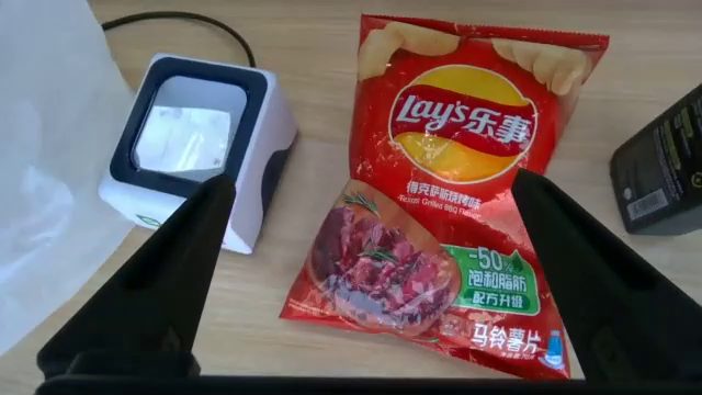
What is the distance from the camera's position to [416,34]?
0.233m

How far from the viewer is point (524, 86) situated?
0.219m

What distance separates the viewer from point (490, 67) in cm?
22.3

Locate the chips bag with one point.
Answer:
[462, 153]
